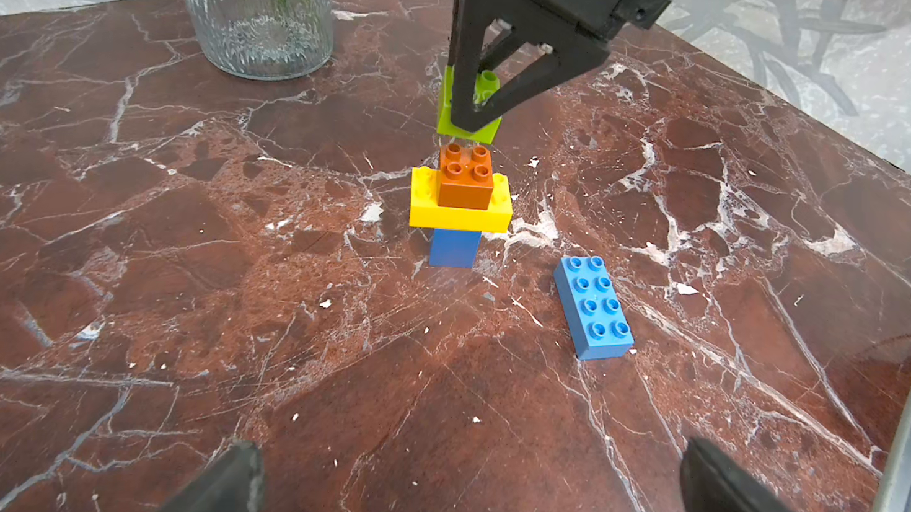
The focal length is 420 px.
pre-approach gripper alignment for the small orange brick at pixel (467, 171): left 2 millimeters / up 1 millimeter
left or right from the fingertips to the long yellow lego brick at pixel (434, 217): left
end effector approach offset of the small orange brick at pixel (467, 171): 175 millimeters
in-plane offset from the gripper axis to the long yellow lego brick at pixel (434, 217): left 23 millimeters / down 27 millimeters
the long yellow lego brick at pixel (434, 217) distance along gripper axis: 172 millimeters
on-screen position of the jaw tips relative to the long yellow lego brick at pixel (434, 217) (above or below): below
